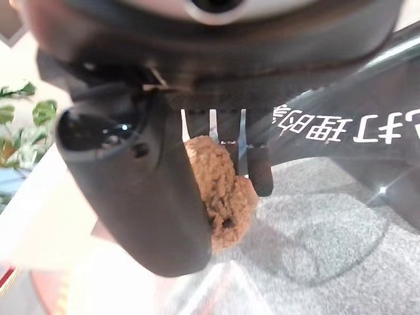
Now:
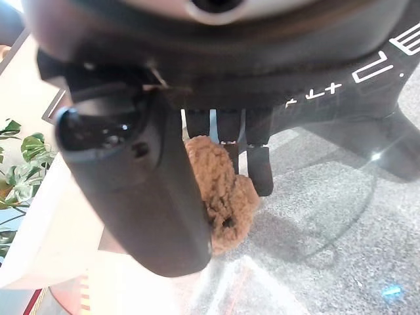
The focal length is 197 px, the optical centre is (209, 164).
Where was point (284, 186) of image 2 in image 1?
[289, 208]
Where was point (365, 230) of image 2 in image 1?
[367, 275]
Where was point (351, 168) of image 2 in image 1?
[364, 206]
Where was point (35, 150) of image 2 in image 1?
[47, 115]
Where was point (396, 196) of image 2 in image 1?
[406, 247]
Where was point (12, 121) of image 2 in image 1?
[29, 82]
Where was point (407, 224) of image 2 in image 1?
[413, 279]
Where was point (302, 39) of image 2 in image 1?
on the gripper
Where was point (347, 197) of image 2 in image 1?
[354, 235]
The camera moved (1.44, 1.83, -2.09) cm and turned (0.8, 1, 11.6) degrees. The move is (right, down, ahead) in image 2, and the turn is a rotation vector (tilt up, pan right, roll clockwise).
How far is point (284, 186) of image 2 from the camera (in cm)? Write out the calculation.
Match in image 1: (289, 208)
Lens distortion: small
Without the rotation = (289, 208) rotated by (-0.8, -1, -11.6) degrees = (293, 194)
Disparity in x = 293 - 284 = 9 px, too small to triangulate
Estimated depth ≈ 52.5 cm
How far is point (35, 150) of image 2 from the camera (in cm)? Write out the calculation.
Match in image 1: (47, 115)
Lens distortion: small
Without the rotation = (47, 115) rotated by (-0.8, -1, -11.6) degrees = (35, 151)
Disparity in y = 151 - 150 = 1 px, too small to triangulate
Estimated depth ≈ 117.2 cm
